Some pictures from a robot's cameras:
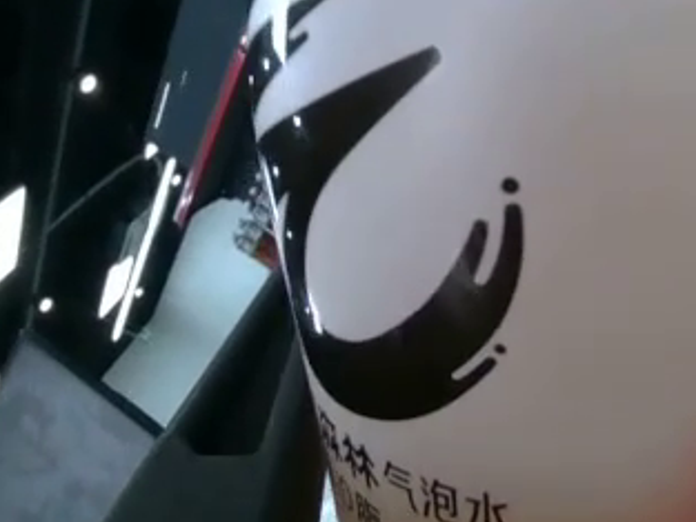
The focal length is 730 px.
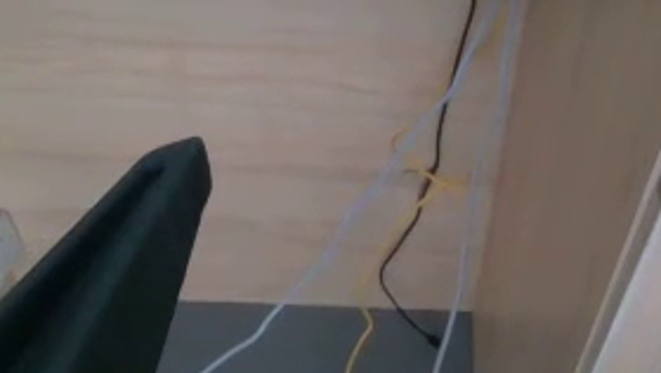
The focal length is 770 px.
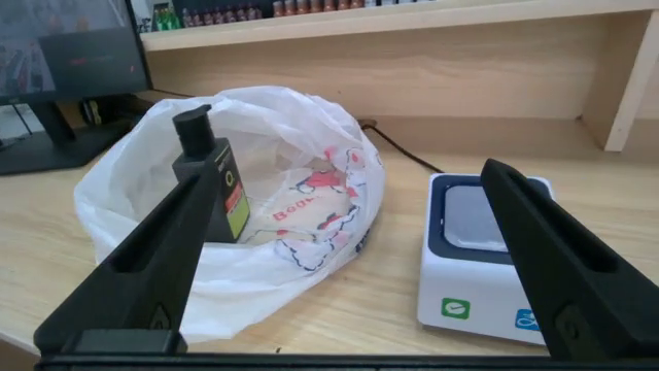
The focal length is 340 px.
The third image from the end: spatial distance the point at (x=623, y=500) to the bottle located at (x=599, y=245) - 3 cm
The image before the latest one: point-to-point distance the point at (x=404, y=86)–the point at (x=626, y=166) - 50 cm
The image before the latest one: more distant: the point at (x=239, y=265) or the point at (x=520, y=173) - The point at (x=239, y=265)
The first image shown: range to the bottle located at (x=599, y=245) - 6 cm
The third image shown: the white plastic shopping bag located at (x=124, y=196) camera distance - 31 cm
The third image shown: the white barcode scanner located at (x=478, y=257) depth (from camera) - 22 cm
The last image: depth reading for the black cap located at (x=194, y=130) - 30 cm
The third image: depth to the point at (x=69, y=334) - 6 cm
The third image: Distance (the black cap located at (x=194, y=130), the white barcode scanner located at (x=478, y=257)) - 25 cm
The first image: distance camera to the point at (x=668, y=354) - 6 cm
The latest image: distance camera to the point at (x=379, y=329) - 25 cm
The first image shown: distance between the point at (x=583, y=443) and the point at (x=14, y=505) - 80 cm
